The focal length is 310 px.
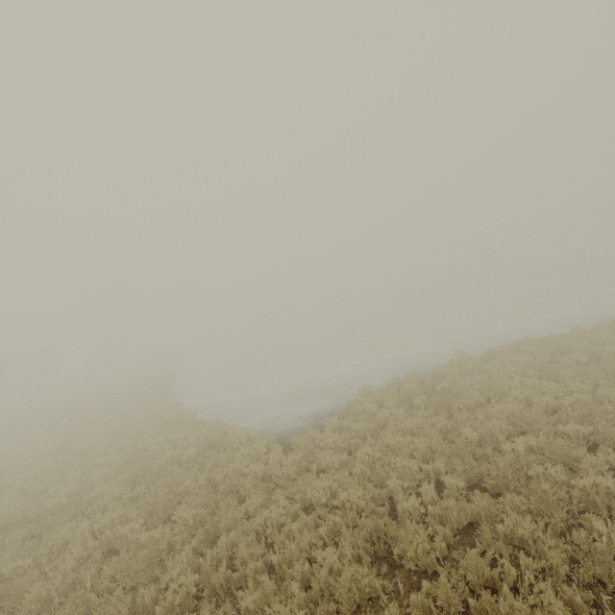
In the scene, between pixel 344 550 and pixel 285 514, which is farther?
pixel 285 514

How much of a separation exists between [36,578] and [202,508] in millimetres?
3413

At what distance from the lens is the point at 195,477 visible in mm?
8469

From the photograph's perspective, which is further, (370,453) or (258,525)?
(370,453)

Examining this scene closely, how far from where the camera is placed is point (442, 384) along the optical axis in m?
10.4

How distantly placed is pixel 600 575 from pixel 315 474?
206 inches

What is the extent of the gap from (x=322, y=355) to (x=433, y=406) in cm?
1580

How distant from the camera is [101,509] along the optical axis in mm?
7957

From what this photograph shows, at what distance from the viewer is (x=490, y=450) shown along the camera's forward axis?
6953 mm

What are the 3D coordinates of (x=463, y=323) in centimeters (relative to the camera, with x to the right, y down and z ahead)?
(1235, 125, 2431)

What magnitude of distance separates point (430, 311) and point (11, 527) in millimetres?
34845

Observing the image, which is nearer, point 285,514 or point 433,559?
point 433,559

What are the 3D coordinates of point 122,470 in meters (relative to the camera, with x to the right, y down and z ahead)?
(-6.10, 5.37, 10.13)

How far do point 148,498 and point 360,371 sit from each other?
11.6 m

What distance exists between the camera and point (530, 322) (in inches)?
755

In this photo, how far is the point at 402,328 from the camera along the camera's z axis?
29.1 meters

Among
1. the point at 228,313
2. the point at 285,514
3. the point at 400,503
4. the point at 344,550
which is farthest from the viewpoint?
the point at 228,313

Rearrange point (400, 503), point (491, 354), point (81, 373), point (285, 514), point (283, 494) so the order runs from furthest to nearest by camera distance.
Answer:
point (81, 373) → point (491, 354) → point (283, 494) → point (285, 514) → point (400, 503)

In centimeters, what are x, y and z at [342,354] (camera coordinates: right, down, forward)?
(268, 355, 2345)

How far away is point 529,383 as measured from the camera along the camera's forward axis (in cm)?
952

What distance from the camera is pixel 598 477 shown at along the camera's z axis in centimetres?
502

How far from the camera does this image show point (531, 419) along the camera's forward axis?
7.36 meters

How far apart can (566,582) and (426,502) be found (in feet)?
6.77
